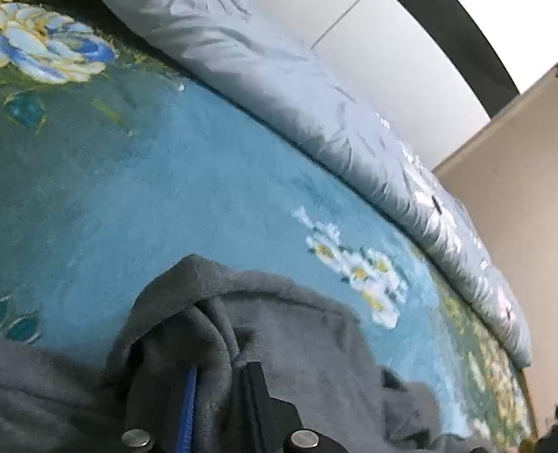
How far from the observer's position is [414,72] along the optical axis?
1.645m

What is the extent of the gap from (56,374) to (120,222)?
0.115 metres

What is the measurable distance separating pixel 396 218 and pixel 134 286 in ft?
1.766

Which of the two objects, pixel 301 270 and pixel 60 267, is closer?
pixel 60 267

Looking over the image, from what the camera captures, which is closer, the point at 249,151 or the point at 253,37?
the point at 249,151

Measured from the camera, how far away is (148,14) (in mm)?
375

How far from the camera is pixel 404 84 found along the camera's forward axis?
5.542 feet

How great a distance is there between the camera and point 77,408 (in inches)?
4.52

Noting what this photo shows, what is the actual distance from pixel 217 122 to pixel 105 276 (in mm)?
276

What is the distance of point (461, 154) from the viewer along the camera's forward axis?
342.2cm

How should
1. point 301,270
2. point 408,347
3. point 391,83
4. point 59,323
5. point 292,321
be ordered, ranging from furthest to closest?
1. point 391,83
2. point 408,347
3. point 301,270
4. point 292,321
5. point 59,323

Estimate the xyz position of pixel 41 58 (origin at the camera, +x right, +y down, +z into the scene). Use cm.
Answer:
(-22.1, -18.0, 26.2)

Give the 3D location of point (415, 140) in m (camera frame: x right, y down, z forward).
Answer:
(0.804, -0.509, 1.901)

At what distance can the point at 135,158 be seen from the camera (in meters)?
0.263

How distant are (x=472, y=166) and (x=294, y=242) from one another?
3.558 metres

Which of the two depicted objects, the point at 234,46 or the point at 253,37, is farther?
the point at 253,37

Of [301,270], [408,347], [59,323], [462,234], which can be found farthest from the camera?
[462,234]

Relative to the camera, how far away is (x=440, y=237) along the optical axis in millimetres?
667

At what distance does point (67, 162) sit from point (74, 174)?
0.013 m

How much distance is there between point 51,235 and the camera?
168 mm

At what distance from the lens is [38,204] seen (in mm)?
173

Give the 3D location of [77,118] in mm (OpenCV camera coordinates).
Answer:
(-159, -95, 245)

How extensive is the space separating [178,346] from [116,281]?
8.5 cm
